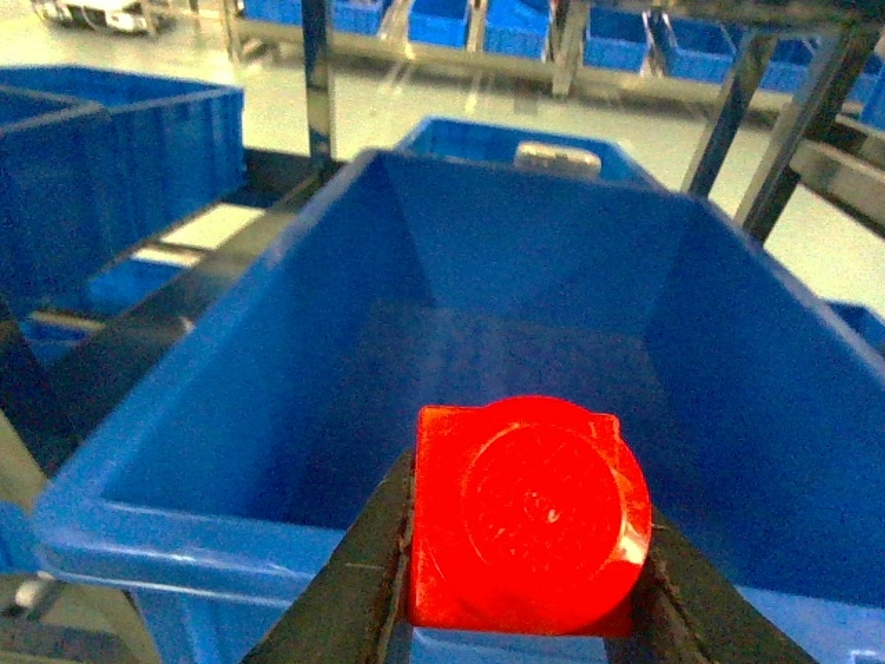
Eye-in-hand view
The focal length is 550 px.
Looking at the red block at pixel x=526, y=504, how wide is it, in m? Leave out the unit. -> 0.030
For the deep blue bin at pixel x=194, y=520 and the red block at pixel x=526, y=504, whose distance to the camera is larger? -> deep blue bin
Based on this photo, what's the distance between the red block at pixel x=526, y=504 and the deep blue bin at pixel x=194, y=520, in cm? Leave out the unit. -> 13.0
